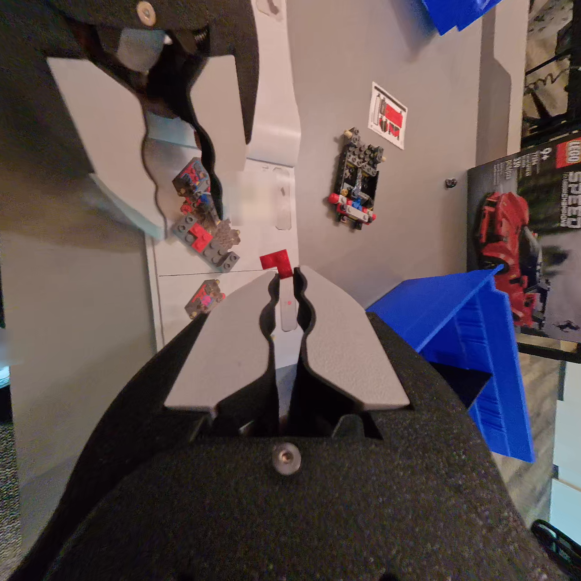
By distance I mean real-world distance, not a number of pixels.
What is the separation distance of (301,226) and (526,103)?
11.080ft

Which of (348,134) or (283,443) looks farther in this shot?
(348,134)

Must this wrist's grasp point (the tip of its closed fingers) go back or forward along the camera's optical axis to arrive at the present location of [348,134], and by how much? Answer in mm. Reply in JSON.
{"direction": "forward", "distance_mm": 105}

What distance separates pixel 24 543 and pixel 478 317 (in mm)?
420

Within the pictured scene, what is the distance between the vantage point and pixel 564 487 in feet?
10.85

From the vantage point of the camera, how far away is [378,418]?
6.0 cm

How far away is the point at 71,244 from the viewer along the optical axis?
150mm

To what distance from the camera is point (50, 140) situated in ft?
0.47

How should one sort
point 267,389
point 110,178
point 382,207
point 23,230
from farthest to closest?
1. point 382,207
2. point 23,230
3. point 110,178
4. point 267,389

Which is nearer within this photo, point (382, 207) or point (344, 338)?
point (344, 338)

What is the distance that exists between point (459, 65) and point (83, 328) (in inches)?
22.83

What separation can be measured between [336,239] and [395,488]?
0.783ft

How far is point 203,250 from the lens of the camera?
0.19 metres

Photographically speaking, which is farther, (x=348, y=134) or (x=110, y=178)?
(x=348, y=134)

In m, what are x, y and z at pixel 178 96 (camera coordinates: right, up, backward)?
(-0.057, 0.098, -0.123)

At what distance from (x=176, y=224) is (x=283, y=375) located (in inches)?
6.35

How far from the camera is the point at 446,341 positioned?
330 millimetres

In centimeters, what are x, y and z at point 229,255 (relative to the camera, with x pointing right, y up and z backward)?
(-4.7, 2.7, -18.9)

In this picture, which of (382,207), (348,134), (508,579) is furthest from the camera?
(382,207)

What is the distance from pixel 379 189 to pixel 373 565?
1.049 feet

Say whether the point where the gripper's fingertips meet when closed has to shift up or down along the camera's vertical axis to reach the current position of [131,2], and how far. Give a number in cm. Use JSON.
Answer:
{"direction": "up", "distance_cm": 9.1}

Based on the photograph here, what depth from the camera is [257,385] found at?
69 millimetres

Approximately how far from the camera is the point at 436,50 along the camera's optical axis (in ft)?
1.11

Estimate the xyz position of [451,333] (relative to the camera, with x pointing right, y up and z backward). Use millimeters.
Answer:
(210, -56, -319)

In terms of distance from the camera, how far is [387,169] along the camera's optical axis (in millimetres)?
300

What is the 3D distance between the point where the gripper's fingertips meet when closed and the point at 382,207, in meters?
0.21

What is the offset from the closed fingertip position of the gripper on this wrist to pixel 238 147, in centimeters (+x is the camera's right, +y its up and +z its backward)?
(-3.0, 7.5, -0.1)
